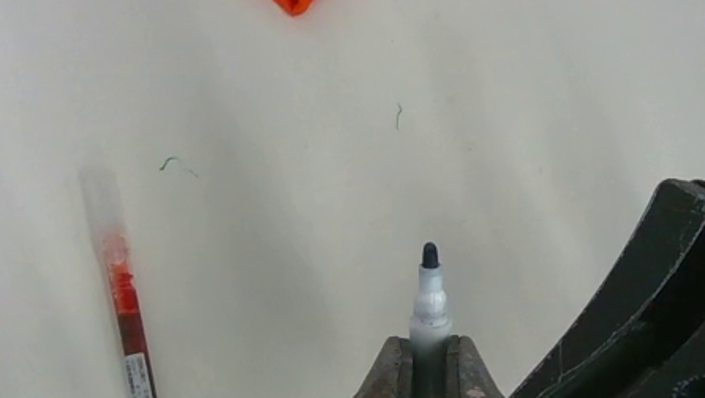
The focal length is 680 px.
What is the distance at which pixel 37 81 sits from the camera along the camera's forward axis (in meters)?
0.328

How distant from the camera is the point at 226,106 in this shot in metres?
0.363

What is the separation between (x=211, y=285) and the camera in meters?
0.329

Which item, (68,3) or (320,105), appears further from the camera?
(320,105)

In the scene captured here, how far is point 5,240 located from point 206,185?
3.46 inches

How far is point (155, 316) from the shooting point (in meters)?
0.315

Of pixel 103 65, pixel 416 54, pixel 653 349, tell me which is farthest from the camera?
pixel 416 54

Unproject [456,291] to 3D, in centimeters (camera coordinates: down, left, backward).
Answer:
(5.3, -6.0, -38.4)

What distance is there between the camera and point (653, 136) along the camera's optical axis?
19.72 inches

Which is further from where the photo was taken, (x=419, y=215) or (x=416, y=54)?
(x=416, y=54)

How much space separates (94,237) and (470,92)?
0.783 ft

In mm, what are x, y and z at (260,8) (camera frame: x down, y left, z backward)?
(-102, 48, -389)

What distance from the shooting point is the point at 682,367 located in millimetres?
148

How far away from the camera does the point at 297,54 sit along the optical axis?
39.0 cm

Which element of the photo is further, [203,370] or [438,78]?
[438,78]

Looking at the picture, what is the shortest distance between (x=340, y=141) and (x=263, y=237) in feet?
0.241

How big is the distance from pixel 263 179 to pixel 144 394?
0.120m

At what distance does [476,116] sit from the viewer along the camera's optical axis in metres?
0.432

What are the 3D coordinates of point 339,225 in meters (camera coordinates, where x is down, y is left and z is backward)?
(0.014, 0.006, -0.367)

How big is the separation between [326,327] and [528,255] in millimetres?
143

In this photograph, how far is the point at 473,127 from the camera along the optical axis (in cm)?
42.8

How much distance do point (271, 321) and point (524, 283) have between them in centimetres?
16.0

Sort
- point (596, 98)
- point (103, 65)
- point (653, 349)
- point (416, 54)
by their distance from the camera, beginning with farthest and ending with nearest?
point (596, 98) → point (416, 54) → point (103, 65) → point (653, 349)
